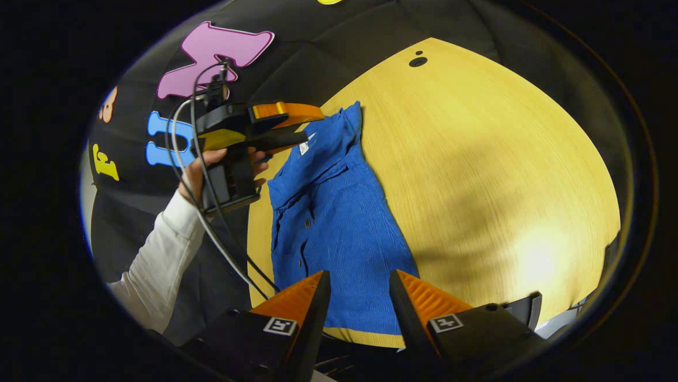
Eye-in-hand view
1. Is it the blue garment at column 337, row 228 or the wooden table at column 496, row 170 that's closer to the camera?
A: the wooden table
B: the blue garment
A
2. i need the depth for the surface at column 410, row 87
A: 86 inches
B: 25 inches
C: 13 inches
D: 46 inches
C
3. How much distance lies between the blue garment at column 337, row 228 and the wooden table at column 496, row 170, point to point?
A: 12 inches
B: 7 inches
A
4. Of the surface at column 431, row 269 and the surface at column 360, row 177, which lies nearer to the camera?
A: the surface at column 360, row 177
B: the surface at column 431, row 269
B
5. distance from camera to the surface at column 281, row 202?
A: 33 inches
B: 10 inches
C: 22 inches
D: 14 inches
C
